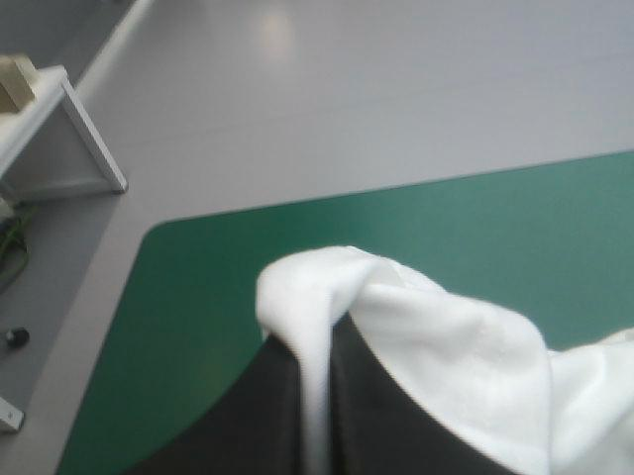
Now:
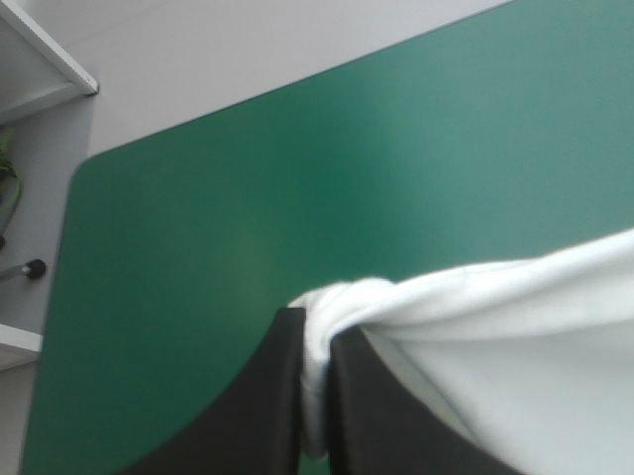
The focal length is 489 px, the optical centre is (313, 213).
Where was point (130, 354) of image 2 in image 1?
[179, 372]
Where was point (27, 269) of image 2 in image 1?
[11, 336]
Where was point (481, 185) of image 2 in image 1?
[475, 287]
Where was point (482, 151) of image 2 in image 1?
[477, 265]
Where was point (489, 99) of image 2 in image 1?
[484, 231]
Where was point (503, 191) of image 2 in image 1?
[490, 293]
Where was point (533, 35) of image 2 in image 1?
[517, 196]
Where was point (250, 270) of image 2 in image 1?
hidden
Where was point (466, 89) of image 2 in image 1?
[467, 222]
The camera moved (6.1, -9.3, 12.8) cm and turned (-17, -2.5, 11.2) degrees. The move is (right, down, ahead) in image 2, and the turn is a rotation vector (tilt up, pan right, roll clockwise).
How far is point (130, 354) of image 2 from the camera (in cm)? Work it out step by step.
Same point in image 1: (179, 372)
Lens distortion: small
Corrected for the turn = (179, 372) rotated by (17, 2.5, -11.2) degrees = (226, 241)
Shift in y = 241 - 354 = -113 px
Pixels from centre = 241 - 213 = 28 px
Depth = (focal length * move down - pixels from centre * move ahead) / shift = (489 * (-9.3) - 28 * 12.8) / (-113) = (-4547.7 - 358.4) / (-113) = -4906.1 / (-113) = 43.4 cm
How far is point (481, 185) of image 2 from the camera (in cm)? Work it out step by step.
Same point in image 1: (475, 287)
Lens distortion: small
Corrected for the turn = (475, 287) rotated by (17, 2.5, -11.2) degrees = (498, 106)
Shift in y = 106 - 185 = -79 px
Pixels from centre = 106 - 213 = -107 px
Depth = (focal length * move down - pixels from centre * move ahead) / shift = (489 * (-9.3) - (-107) * 12.8) / (-79) = (-4547.7 - (-1369.6)) / (-79) = -3178.1 / (-79) = 40.2 cm
